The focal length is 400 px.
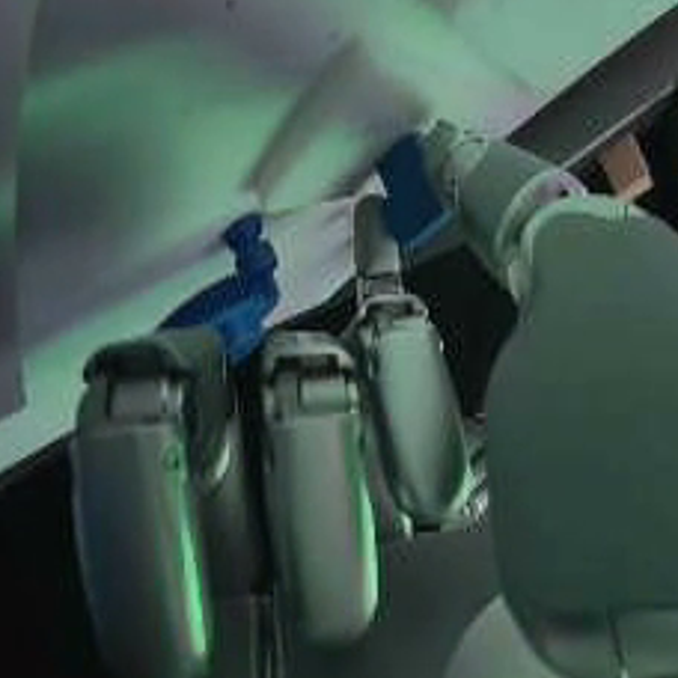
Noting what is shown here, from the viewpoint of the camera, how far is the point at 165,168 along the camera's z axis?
86mm

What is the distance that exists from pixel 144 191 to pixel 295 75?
0.131 feet

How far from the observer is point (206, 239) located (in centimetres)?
13.0

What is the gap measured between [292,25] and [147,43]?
1.08 inches

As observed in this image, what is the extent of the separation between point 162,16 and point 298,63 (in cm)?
3.4

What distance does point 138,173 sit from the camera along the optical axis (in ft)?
0.269

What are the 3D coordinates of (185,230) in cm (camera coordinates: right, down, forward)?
(-4.6, -2.4, 11.7)

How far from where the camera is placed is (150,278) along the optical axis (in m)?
0.126

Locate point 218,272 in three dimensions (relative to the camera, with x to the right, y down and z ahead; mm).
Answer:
(-48, -20, 160)

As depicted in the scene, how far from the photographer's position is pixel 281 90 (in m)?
0.085

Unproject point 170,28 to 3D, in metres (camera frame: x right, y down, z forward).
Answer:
(-0.029, -0.037, 0.056)

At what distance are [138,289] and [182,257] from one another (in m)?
0.017

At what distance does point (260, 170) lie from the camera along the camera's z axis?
112 millimetres

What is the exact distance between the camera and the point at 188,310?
0.163 meters

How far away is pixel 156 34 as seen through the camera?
0.056m

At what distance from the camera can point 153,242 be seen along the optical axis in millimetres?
110
